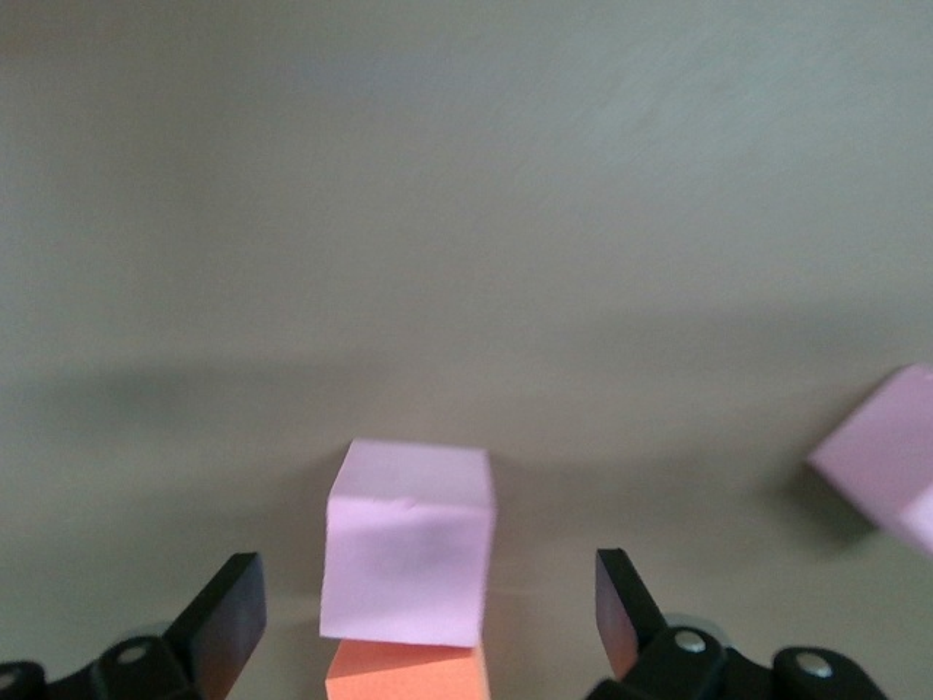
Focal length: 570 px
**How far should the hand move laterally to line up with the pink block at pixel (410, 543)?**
It's 0.4 in to the left.

